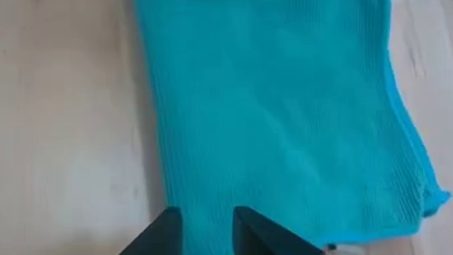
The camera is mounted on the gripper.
Gripper needs to go left or right to reach the teal towel @ (290, 140)?
Answer:
Right!
If the end effector travels 50 mm straight along where it's pointed, does it stop short of the teal towel @ (290, 140)?
Answer:
Yes
